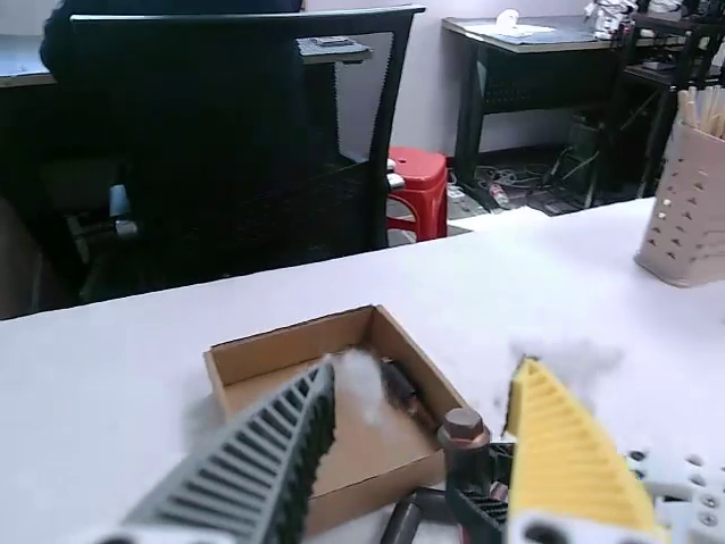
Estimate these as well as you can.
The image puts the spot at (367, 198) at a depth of ninety-four centimetres.
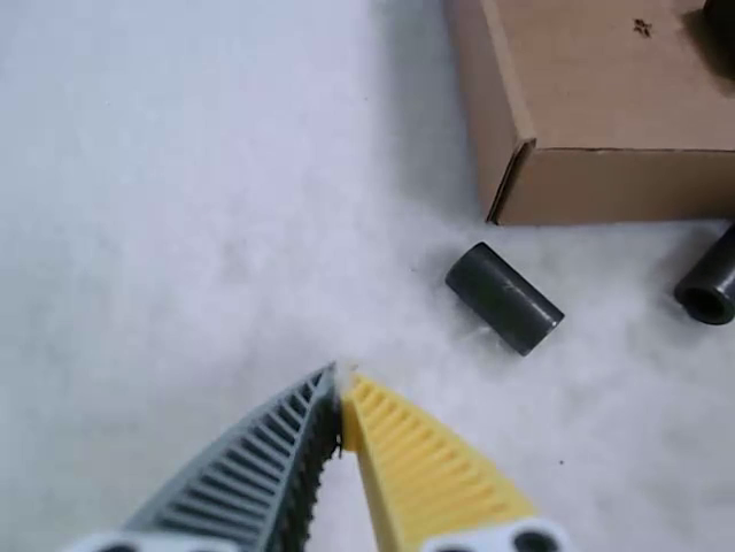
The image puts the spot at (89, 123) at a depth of twenty-two centimetres.
